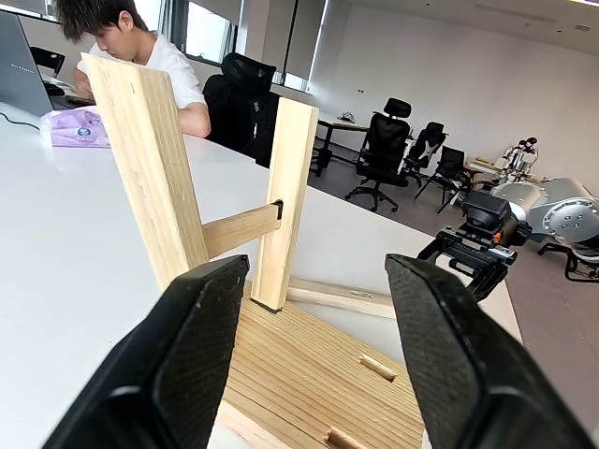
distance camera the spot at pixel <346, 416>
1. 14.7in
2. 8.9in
2
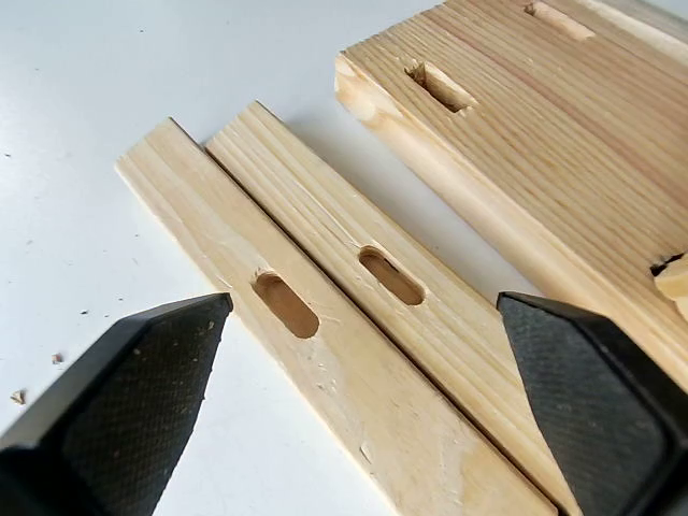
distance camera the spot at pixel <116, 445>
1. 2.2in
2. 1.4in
1
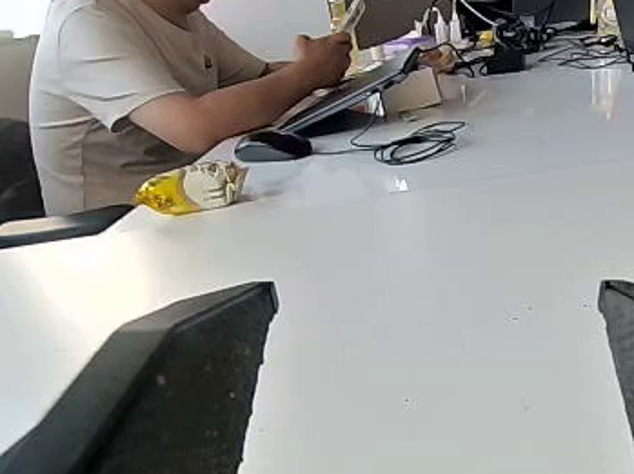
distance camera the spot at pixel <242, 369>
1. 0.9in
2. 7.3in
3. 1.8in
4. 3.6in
4
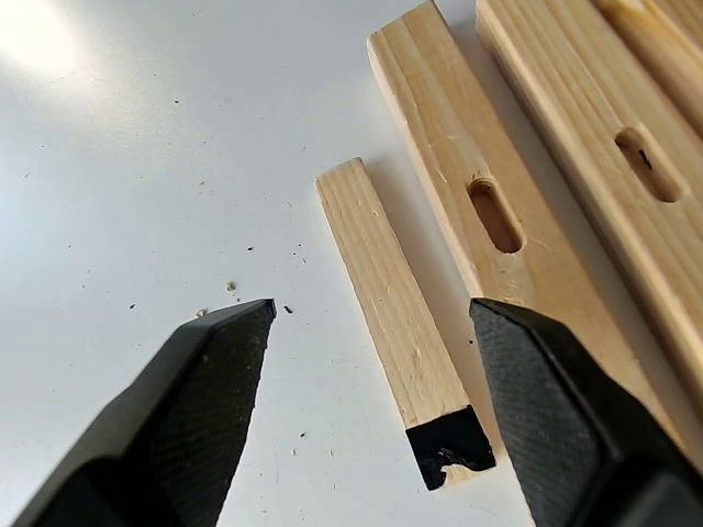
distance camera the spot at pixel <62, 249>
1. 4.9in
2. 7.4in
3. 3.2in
2
